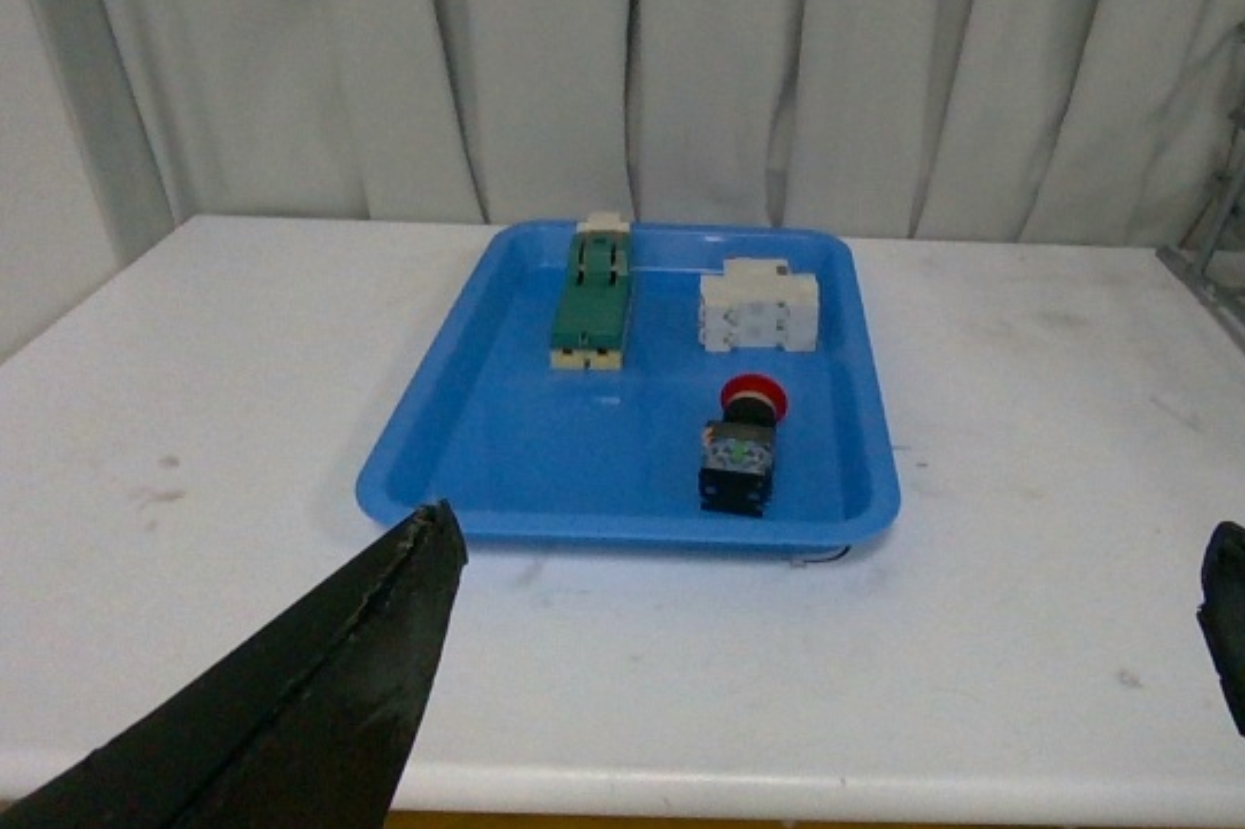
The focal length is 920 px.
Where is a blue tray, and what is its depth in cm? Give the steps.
Pixel: (575, 446)
Opposite edges: (416, 373), (881, 399)
Apparent size = sqrt((881 - 416)^2 + (399 - 373)^2) = 466 px
True size ≈ 26.3 cm
Depth = focal length * true size / apparent size = 920 * 26.3 / 466 = 51.9 cm
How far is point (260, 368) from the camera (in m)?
0.578
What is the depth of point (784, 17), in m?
0.642
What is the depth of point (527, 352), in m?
0.598
